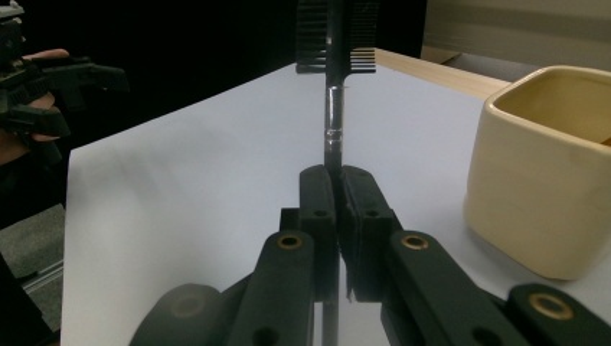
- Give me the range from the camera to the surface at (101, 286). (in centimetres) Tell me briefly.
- Measured from the camera, the surface at (101, 286) is 27.3 centimeters away.
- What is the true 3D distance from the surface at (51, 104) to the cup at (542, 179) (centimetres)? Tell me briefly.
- Going straight from the surface at (51, 104) to the cup at (542, 179) covers 44.5 centimeters.
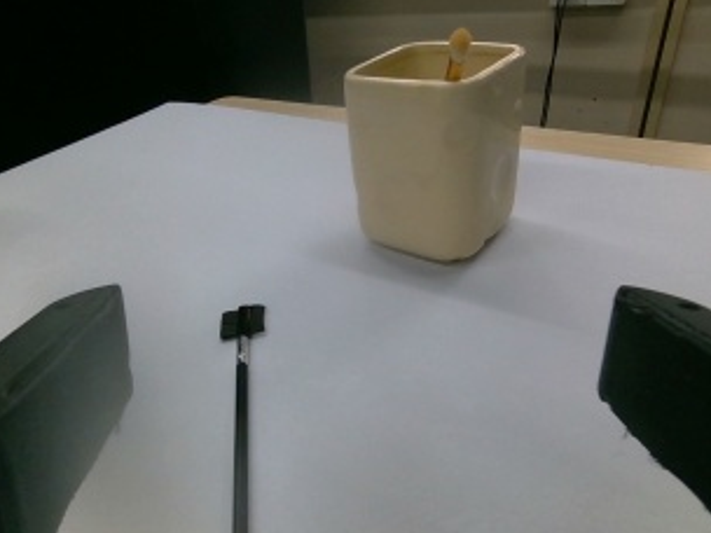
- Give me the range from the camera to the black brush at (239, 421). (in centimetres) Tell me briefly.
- Measured from the camera, the black brush at (239, 421) is 22.6 centimeters away.
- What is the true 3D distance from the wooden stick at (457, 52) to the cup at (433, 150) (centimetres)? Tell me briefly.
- Going straight from the wooden stick at (457, 52) to the cup at (433, 150) covers 5.1 centimeters.
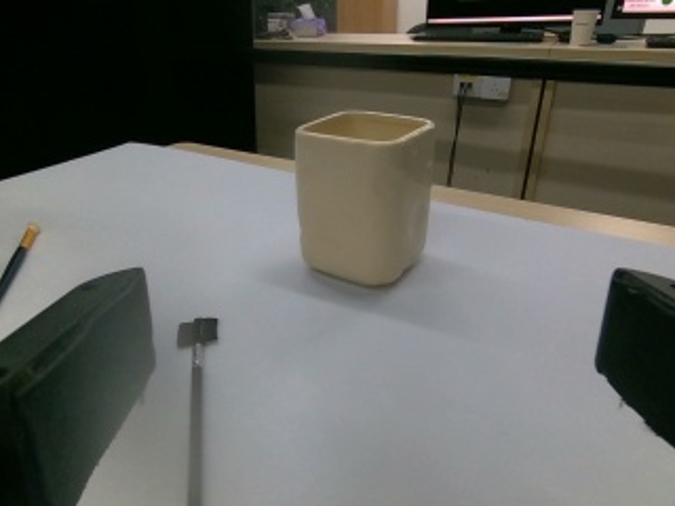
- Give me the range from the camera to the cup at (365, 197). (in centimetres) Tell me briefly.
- Measured from the camera, the cup at (365, 197) is 30.0 centimeters away.
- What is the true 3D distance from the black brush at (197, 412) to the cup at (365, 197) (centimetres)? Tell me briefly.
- Going straight from the black brush at (197, 412) to the cup at (365, 197) covers 16.3 centimeters.
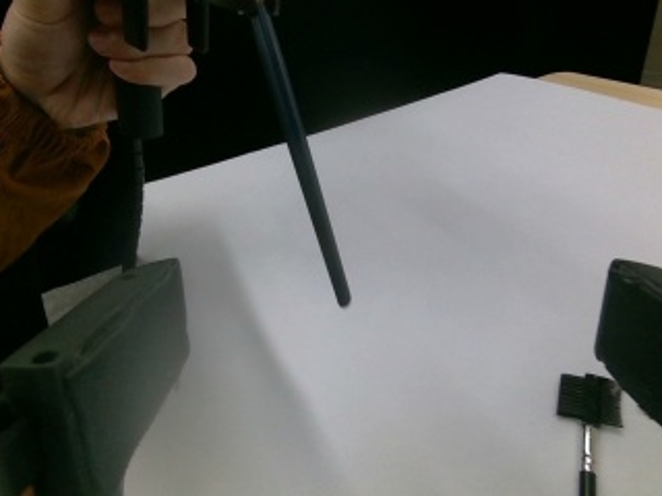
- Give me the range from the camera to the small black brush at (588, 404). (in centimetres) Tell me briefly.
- Measured from the camera, the small black brush at (588, 404) is 19.1 centimeters away.
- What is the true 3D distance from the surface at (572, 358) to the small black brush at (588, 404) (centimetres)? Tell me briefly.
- Going straight from the surface at (572, 358) to the small black brush at (588, 404) covers 2.9 centimeters.
